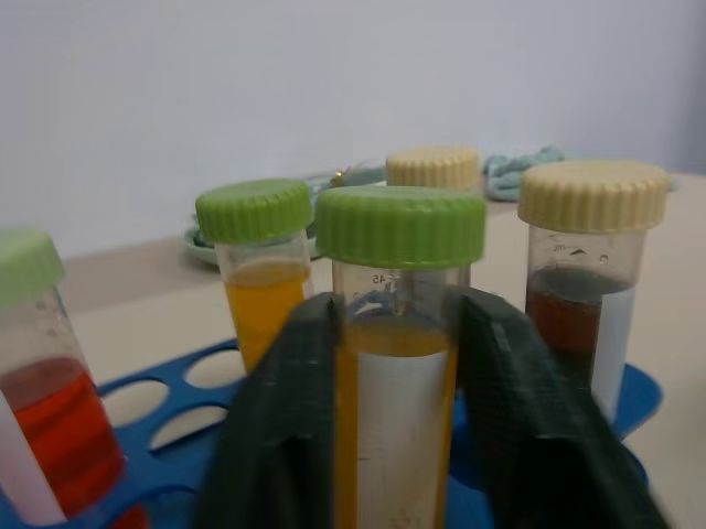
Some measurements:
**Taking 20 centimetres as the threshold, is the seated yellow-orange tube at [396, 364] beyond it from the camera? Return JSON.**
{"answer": false}

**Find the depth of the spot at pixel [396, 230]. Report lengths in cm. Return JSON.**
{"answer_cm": 8.0}

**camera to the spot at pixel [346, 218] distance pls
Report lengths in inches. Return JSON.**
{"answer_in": 3.3}

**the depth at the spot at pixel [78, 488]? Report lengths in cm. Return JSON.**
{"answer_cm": 12.1}

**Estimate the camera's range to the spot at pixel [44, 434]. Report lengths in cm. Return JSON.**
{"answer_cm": 11.5}

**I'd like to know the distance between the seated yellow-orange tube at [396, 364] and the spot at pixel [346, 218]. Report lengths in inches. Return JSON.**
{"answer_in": 1.2}

